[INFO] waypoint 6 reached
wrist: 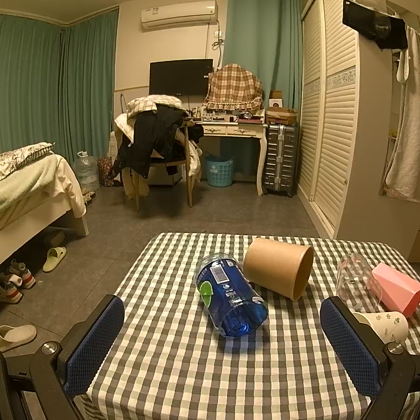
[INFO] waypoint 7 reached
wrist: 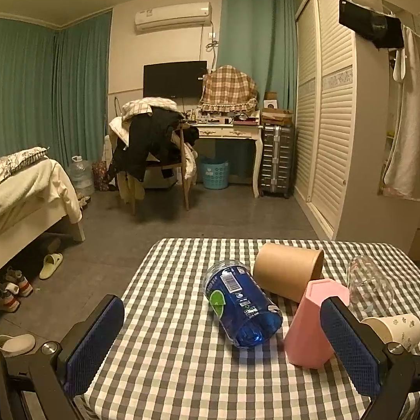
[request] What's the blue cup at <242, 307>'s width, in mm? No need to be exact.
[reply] 62 millimeters
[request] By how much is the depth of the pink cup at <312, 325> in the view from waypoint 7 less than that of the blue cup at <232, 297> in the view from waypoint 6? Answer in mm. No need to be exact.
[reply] 54 millimeters
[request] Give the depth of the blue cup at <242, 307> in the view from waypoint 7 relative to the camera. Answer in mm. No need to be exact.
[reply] 256 millimeters
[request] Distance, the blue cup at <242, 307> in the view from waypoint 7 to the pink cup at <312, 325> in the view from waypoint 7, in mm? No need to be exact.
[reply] 80 millimeters
